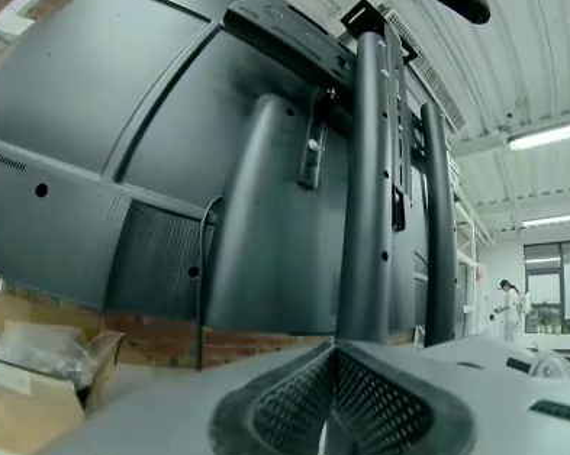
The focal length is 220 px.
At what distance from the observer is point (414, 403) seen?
0.165 feet

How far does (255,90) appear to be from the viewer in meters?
0.313

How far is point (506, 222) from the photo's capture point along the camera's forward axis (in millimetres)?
2897

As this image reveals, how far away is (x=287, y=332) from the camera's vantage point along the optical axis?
0.214m

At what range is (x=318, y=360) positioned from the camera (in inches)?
3.51

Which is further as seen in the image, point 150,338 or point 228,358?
point 228,358

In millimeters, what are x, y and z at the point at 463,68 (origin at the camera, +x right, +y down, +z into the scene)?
(1364, -1332, 1181)

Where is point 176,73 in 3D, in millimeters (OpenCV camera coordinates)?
(-152, -203, 254)

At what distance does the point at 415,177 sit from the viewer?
437 mm

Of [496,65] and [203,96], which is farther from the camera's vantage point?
[496,65]

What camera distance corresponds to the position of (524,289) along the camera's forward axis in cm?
257.0

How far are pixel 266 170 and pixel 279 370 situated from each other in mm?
215

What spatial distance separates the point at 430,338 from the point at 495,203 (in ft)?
13.420

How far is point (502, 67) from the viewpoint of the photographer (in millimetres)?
980

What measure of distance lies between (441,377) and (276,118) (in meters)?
0.309

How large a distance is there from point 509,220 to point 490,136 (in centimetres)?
257.3

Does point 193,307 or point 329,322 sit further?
point 329,322
